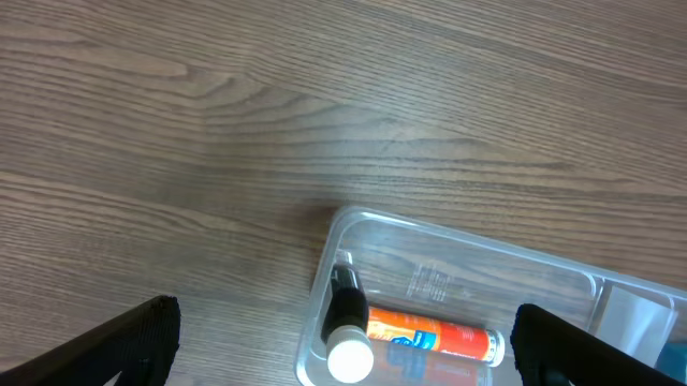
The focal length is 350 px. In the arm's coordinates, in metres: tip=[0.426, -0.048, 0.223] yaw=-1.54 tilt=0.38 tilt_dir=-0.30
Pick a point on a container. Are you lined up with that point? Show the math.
Container: at (442, 273)
Where the gripper would land: (312, 205)
Error right in the image ≈ 0.128 m
Error up in the image ≈ -0.070 m
Image right, in the arm's axes = (cos(yaw), sin(yaw)) = (cos(-1.54), sin(-1.54)) = (0.031, -1.000)
Image up, in the arm's axes = (-sin(yaw), cos(yaw)) = (1.000, 0.031)
Move = error right * image right + error up * image up = 0.128 * (0.031, -1.000) + (-0.070) * (1.000, 0.031) = (-0.066, -0.130) m
Goal = tip + move = (0.426, -0.048) + (-0.066, -0.130) = (0.360, -0.178) m
Length of the move = sqrt((-0.066)^2 + (-0.130)^2) = 0.146 m
Lined up (within 0.02 m)? 0.146 >= 0.02, so no
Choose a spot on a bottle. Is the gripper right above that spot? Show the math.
Bottle: at (354, 369)
Where the gripper would land: (312, 205)
Error right in the image ≈ 0.022 m
Error up in the image ≈ -0.091 m
Image right, in the arm's axes = (cos(yaw), sin(yaw)) = (cos(-1.54), sin(-1.54)) = (0.031, -1.000)
Image up, in the arm's axes = (-sin(yaw), cos(yaw)) = (1.000, 0.031)
Move = error right * image right + error up * image up = 0.022 * (0.031, -1.000) + (-0.091) * (1.000, 0.031) = (-0.090, -0.025) m
Goal = tip + move = (0.426, -0.048) + (-0.090, -0.025) = (0.336, -0.073) m
Length of the move = sqrt((-0.090)^2 + (-0.025)^2) = 0.093 m
Lined up (within 0.02 m)? 0.093 >= 0.02, so no
